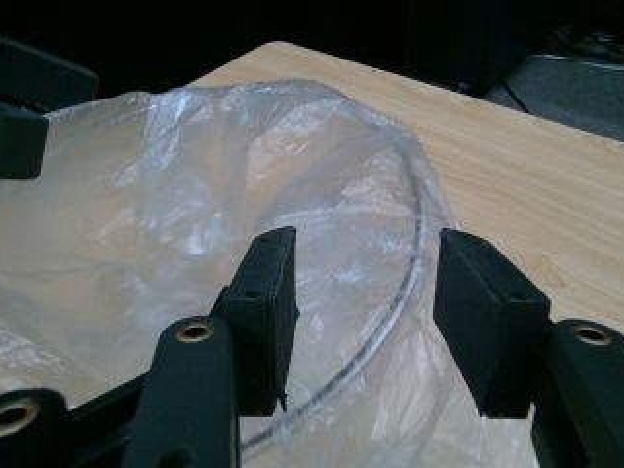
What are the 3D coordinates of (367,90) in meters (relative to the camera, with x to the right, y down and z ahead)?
(0.065, -0.166, 0.487)

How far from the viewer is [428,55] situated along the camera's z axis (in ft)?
4.83

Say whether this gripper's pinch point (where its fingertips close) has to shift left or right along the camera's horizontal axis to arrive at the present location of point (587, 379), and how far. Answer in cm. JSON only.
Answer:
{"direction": "right", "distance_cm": 2.2}

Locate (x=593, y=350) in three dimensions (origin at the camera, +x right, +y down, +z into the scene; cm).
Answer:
(4.1, 1.7, 5.9)

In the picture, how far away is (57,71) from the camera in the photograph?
194 mm

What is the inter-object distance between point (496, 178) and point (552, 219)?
0.199ft

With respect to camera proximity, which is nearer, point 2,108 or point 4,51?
point 2,108

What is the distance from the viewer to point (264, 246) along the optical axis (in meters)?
0.09

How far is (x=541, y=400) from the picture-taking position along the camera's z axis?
68mm

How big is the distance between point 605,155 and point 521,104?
1.34 metres

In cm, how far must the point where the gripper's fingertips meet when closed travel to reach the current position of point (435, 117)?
35.8

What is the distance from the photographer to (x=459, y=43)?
1417mm

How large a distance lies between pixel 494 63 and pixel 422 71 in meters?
0.26

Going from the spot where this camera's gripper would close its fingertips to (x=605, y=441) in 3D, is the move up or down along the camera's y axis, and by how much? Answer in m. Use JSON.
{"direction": "down", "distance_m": 0.017}

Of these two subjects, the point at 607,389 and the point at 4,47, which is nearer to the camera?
the point at 607,389

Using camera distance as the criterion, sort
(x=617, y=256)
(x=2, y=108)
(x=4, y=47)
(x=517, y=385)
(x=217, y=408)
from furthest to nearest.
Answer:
(x=617, y=256), (x=4, y=47), (x=2, y=108), (x=517, y=385), (x=217, y=408)

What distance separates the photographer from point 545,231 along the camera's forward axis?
1.004 feet

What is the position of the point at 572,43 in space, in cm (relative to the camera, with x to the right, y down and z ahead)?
(110.8, -81.0, 174.1)

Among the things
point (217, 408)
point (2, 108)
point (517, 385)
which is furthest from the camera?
point (2, 108)

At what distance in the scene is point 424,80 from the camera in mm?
1558

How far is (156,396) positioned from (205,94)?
0.16 meters

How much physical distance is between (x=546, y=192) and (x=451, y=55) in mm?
1303

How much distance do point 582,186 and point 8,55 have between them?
0.38 metres

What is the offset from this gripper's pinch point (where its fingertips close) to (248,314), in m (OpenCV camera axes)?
(-0.024, 0.006, -0.044)

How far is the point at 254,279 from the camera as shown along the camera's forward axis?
0.242ft

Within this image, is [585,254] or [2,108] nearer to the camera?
[2,108]

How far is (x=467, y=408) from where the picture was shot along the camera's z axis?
0.23 m
